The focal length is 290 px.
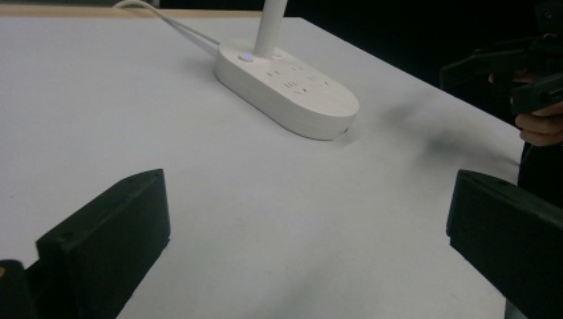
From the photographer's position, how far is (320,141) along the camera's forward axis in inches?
11.36

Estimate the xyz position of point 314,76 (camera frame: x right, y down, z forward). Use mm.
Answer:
(37, -96, 333)

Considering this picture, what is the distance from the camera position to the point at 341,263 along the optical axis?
0.187 metres

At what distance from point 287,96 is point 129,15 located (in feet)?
1.165

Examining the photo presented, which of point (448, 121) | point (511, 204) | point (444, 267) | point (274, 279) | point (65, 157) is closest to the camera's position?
point (511, 204)

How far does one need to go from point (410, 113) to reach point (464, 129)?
0.292 feet

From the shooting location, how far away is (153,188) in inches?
3.02

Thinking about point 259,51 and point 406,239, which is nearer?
point 406,239

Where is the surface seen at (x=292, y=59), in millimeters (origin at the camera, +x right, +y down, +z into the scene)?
(14, -124, 357)

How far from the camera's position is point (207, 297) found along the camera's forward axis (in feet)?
0.489

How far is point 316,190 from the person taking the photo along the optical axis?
0.767 feet

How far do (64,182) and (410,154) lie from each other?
315mm

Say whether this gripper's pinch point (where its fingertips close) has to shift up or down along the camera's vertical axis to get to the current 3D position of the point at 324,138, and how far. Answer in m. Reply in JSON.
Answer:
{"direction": "up", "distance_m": 0.028}

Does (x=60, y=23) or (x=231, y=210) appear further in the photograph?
(x=60, y=23)

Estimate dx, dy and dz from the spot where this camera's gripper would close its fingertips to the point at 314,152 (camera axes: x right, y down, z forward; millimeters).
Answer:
(21, -15, 159)

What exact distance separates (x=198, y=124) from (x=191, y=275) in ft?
0.460

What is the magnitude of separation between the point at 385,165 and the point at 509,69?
16.3 centimetres

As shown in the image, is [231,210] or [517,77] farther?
[517,77]

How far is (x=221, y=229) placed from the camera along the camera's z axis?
0.182 metres

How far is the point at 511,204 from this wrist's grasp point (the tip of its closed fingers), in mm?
64

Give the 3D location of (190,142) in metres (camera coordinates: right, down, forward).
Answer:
(-0.074, -0.014, 0.234)

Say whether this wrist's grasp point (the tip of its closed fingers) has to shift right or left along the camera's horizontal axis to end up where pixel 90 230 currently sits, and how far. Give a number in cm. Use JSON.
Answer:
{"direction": "left", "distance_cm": 4.7}

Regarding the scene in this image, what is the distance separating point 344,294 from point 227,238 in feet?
0.256

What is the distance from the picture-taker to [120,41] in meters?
0.330

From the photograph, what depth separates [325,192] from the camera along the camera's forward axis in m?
0.236

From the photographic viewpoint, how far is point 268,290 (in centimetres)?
16.1

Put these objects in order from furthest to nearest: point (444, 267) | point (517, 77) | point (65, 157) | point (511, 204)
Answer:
point (517, 77), point (444, 267), point (65, 157), point (511, 204)
